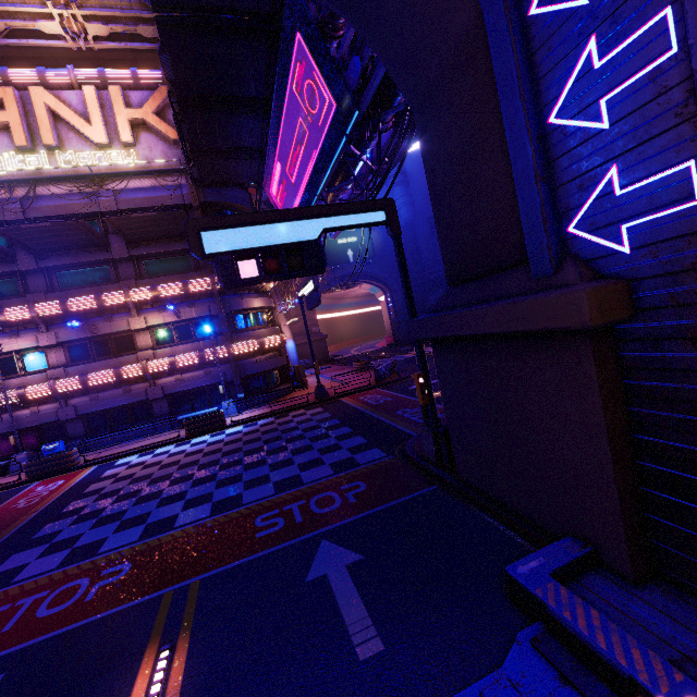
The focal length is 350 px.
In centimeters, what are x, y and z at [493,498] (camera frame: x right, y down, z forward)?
(294, 303, 705)

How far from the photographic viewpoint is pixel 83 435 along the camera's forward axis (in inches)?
877

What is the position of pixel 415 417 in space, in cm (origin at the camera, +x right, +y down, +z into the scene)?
(282, 291, 1468)

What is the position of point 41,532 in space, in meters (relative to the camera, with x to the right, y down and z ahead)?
(-9.75, 5.84, 11.09)

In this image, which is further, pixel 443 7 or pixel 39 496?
pixel 39 496

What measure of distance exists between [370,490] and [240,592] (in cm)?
385

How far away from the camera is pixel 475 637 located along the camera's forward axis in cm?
452

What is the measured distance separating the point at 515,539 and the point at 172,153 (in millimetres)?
27072

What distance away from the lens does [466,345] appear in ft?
22.3

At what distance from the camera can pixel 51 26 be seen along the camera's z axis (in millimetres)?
19188

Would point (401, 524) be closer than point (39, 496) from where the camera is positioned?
Yes

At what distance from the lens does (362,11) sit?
22.1 feet

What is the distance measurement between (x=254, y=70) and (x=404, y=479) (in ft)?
56.4

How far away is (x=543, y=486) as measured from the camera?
568 cm

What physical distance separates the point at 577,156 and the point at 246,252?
6.56 metres

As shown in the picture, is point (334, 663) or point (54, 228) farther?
point (54, 228)

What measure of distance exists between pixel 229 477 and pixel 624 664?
37.3 ft

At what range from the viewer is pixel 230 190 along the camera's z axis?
25.3 meters

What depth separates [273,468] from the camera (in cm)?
1224

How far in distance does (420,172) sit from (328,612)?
55.5 m

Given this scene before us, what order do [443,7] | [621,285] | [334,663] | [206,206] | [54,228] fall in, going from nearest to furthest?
1. [621,285]
2. [334,663]
3. [443,7]
4. [54,228]
5. [206,206]

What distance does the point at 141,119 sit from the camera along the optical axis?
21.5m

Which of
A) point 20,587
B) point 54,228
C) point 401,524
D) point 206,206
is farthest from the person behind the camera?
point 206,206
